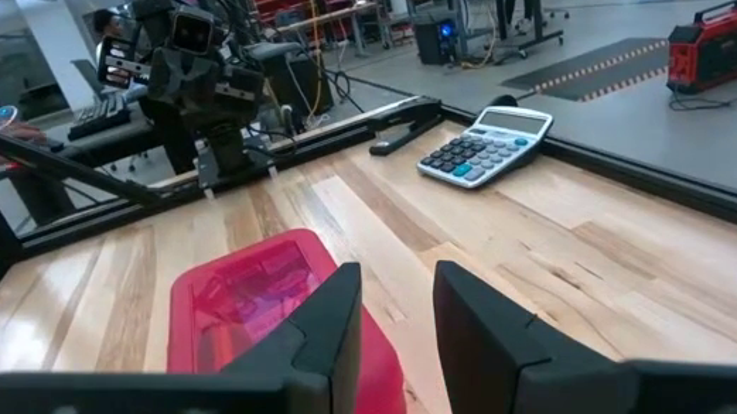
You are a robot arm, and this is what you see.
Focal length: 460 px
[INFO] depth reading for the spot at x=511, y=146: 567 mm
[INFO] front-most of the spot at x=105, y=349, the spot at x=477, y=352: the spot at x=477, y=352
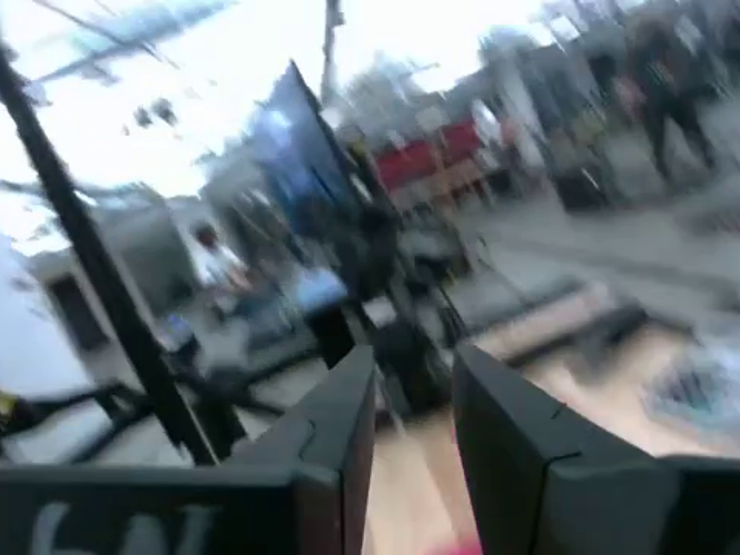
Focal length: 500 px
[INFO] depth reading for the spot at x=651, y=443: 469 mm
[INFO] front-most of the spot at x=507, y=62, the spot at x=632, y=326: the spot at x=632, y=326
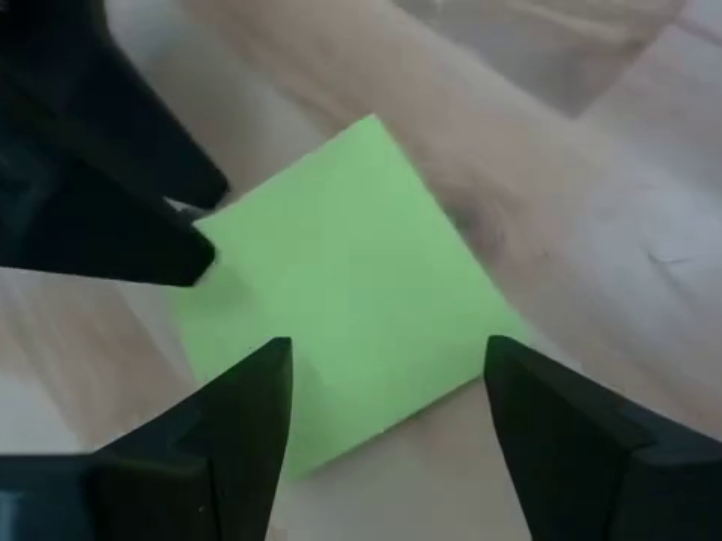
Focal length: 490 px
[INFO] depth reading for the spot at x=367, y=328: 136 mm
[INFO] front-most of the spot at x=229, y=56, the spot at x=103, y=167: the spot at x=103, y=167
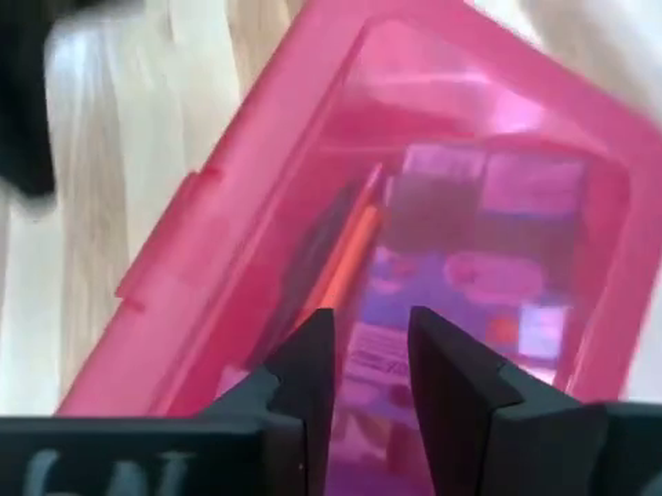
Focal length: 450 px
[INFO] depth reading for the spot at x=513, y=451: 55 mm
[INFO] front-most of the spot at x=106, y=55, the spot at x=482, y=429: the spot at x=482, y=429
